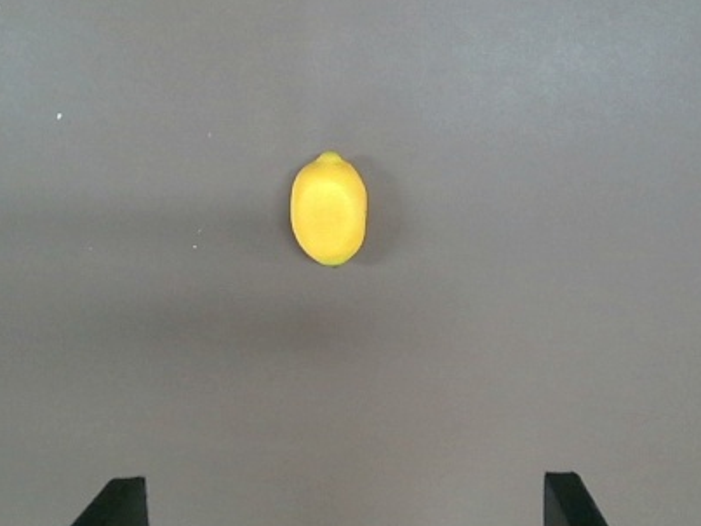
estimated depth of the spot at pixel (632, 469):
594 millimetres
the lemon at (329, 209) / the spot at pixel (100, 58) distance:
239 millimetres
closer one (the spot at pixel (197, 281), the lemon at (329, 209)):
the lemon at (329, 209)
